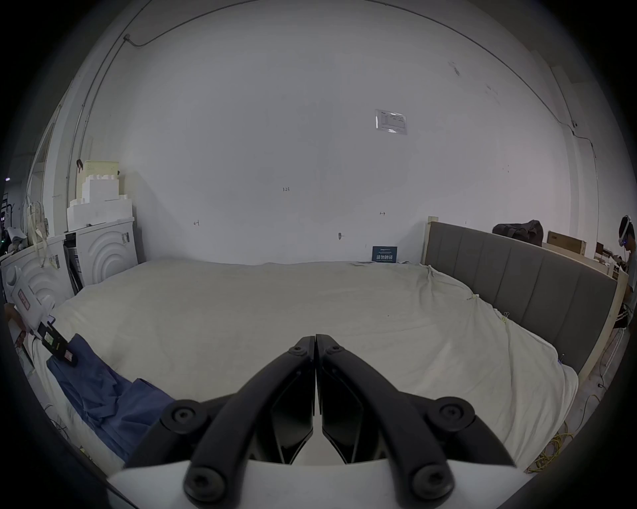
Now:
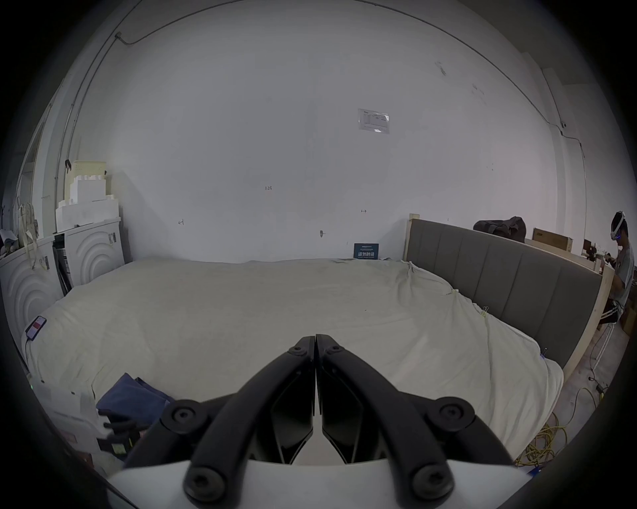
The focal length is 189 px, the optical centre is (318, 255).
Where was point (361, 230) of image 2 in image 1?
[379, 233]
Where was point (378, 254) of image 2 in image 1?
[396, 258]
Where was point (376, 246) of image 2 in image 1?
[395, 249]
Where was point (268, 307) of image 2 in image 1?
[288, 311]
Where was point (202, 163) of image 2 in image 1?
[218, 164]
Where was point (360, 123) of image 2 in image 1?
[378, 124]
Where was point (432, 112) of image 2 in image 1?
[448, 113]
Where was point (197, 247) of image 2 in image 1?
[213, 248]
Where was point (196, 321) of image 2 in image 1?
[214, 325]
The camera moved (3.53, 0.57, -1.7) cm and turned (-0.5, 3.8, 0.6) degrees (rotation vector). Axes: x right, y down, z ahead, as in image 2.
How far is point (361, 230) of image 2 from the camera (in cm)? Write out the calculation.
Same point in image 1: (379, 233)
Lens distortion: small
Corrected for the turn = (379, 233) rotated by (0.5, -3.8, -0.6) degrees = (365, 231)
Shift in x = 365 - 361 = 4 px, too small to triangulate
Depth by eye ≈ 122.9 cm
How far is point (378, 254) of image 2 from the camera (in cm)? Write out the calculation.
Same point in image 1: (396, 258)
Lens distortion: small
Corrected for the turn = (396, 258) rotated by (0.5, -3.8, -0.6) degrees = (382, 256)
Shift in x = 382 - 378 = 4 px, too small to triangulate
Depth by eye ≈ 128.4 cm
